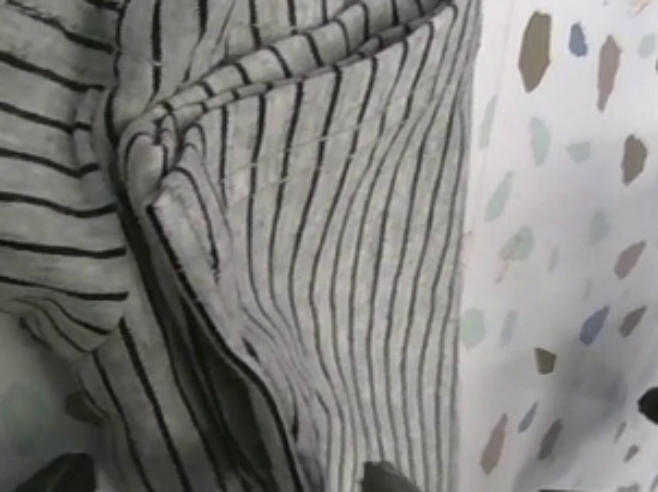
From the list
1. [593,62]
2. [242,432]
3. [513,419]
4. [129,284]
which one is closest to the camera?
[129,284]

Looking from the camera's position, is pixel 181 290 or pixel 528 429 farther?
pixel 528 429

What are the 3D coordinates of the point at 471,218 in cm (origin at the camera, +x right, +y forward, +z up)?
(3.6, 21.9, 0.6)

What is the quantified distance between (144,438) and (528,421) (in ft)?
0.571

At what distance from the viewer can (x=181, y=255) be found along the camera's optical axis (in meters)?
0.114

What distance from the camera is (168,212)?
0.110m

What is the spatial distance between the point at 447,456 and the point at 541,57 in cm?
10.7

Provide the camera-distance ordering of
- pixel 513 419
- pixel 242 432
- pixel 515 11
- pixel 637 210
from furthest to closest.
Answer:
pixel 637 210, pixel 513 419, pixel 515 11, pixel 242 432

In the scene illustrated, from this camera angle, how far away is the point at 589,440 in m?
0.323

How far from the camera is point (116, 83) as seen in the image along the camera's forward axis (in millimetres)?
114

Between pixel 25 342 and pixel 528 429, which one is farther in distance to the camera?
pixel 528 429

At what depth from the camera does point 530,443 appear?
28.4 cm

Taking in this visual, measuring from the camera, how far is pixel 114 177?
116 mm

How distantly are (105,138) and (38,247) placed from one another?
1.7cm

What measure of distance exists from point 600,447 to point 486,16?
198 mm

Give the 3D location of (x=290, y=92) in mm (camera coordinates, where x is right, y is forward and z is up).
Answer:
(-6, 131, 23)

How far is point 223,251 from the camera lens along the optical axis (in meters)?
0.123

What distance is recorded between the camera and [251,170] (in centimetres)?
13.4

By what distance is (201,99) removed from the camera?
123 millimetres

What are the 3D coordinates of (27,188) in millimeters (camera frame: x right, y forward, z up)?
(-39, 107, 7)

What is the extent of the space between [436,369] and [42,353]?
0.348 feet

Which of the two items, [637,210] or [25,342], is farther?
[637,210]

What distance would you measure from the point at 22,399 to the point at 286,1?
7.5 centimetres
